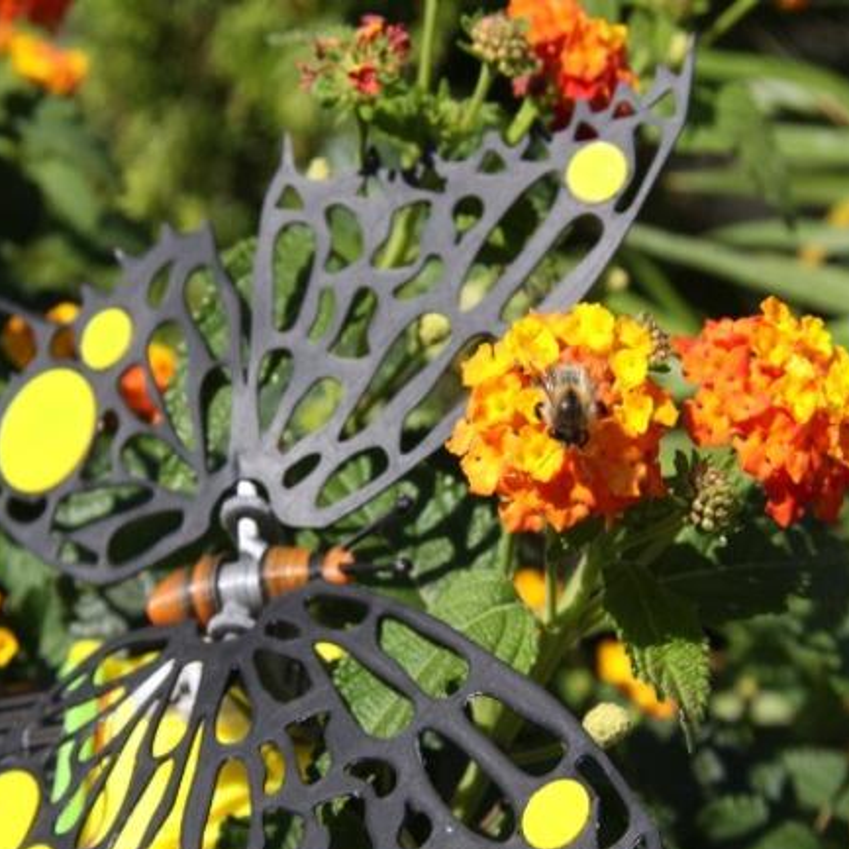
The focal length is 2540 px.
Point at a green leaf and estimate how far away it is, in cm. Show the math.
Location: (659, 638)
Opposite edges: (618, 563), (704, 712)
Apparent size = sqrt((704 - 618)**2 + (712 - 563)**2) = 172 px
Real size ~ 3.0 cm
Depth = focal length * real size / apparent size = 2540 * 3.0 / 172 = 44.3 cm
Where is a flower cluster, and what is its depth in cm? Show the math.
Location: (779, 406)
Opposite edges: (724, 318), (840, 506)
Apparent size = sqrt((840 - 724)**2 + (506 - 318)**2) = 221 px
Real size ~ 3.7 cm
Depth = focal length * real size / apparent size = 2540 * 3.7 / 221 = 42.5 cm
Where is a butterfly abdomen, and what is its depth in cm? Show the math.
Location: (236, 581)
Opposite edges: (148, 602), (353, 555)
Apparent size = sqrt((353 - 148)**2 + (602 - 555)**2) = 210 px
Real size ~ 3.9 cm
Depth = focal length * real size / apparent size = 2540 * 3.9 / 210 = 47.2 cm
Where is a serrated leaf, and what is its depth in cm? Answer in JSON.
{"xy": [759, 573], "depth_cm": 47.0}
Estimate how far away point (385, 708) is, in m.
0.44
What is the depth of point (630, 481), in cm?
40.9
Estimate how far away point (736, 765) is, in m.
0.61
